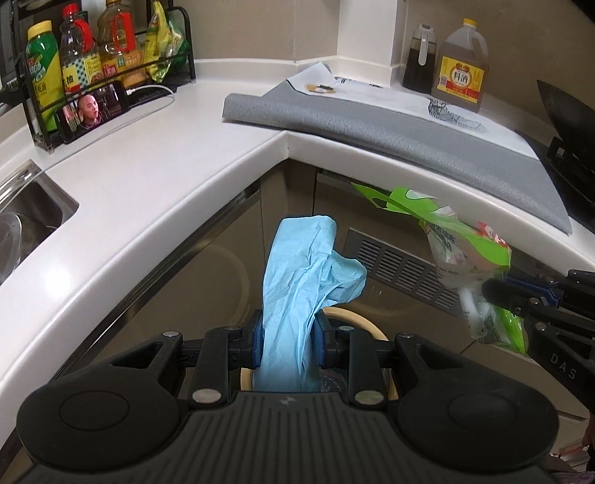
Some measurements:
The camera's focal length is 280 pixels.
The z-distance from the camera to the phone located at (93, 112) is 424 mm.
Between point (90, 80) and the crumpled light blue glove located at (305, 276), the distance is 618 mm.
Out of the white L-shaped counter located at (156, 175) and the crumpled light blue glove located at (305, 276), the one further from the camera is the white L-shaped counter.
